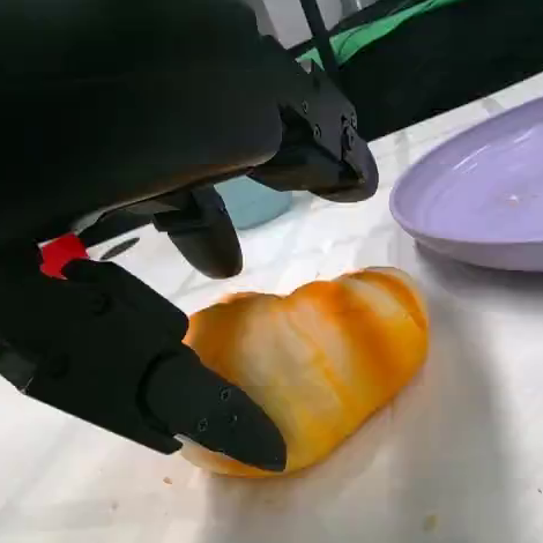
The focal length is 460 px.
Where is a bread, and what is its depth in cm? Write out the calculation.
Pixel: (312, 362)
Edge pixels: (288, 293), (320, 461)
Span in the image = √((320 − 288)² + (461 − 293)²) = 171 px
True span ≈ 5.4 cm
Distance = focal length × true span / span in the image = 460 × 5.4 / 171 = 14.5 cm
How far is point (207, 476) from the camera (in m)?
0.165
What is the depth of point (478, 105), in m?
0.456
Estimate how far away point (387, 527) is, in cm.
11.9
